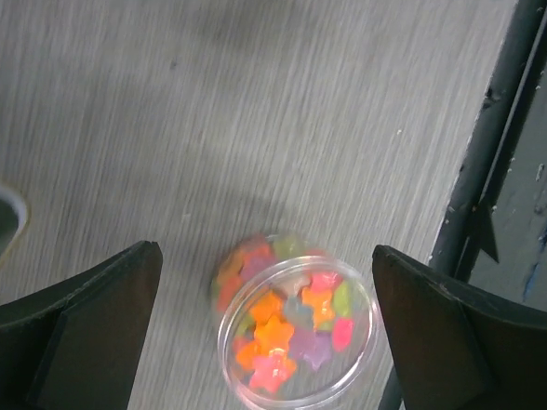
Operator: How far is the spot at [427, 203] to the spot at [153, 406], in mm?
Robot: 221 millimetres
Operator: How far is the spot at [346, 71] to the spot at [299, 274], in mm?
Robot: 122 millimetres
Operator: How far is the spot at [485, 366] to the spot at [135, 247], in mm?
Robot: 113 millimetres
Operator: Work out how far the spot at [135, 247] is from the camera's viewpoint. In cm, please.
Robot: 13.3 centimetres
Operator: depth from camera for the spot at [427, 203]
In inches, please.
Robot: 9.9 inches
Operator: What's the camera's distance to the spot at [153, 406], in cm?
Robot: 22.1 centimetres
